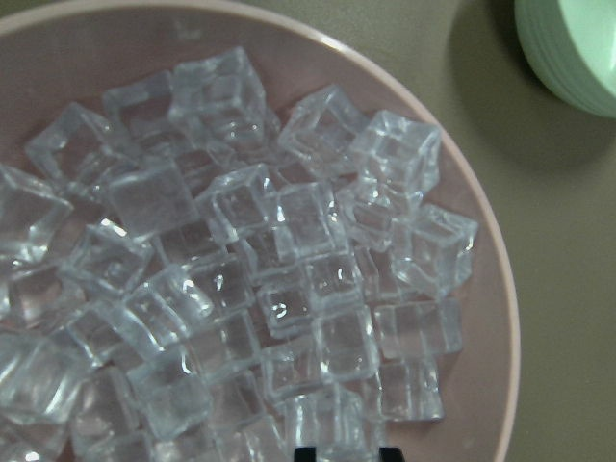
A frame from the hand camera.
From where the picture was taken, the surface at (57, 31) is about 11 cm away.
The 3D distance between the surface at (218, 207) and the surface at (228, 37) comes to 6 cm.
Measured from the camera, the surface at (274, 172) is 16 cm away.
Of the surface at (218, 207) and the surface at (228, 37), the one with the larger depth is the surface at (218, 207).
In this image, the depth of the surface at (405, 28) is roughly 24 cm.
